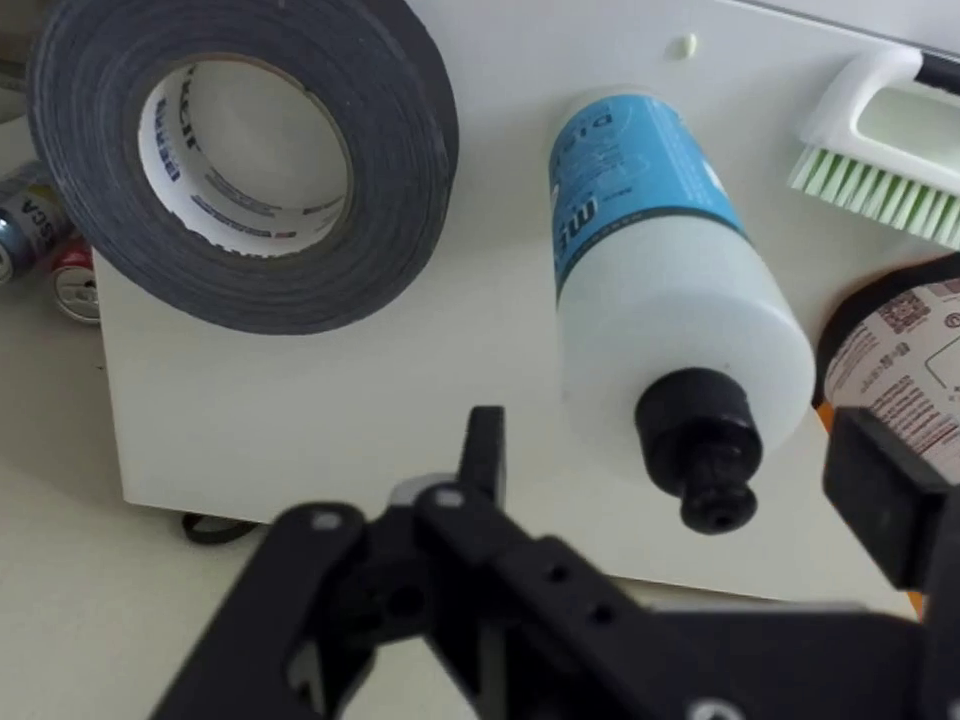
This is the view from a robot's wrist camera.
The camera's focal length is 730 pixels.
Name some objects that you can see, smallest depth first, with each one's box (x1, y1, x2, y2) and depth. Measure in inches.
1. white plastic bottle: [549, 89, 814, 533], 6.6 in
2. gray duct tape roll: [29, 0, 458, 334], 12.8 in
3. soda can: [51, 236, 100, 325], 22.6 in

